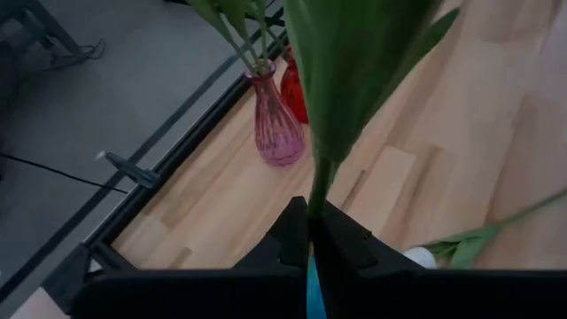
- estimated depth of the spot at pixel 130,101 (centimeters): 186
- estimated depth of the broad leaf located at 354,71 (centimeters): 7
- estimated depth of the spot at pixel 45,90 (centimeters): 209
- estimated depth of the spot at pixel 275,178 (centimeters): 40
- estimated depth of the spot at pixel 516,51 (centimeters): 44
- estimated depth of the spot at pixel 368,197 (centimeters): 36
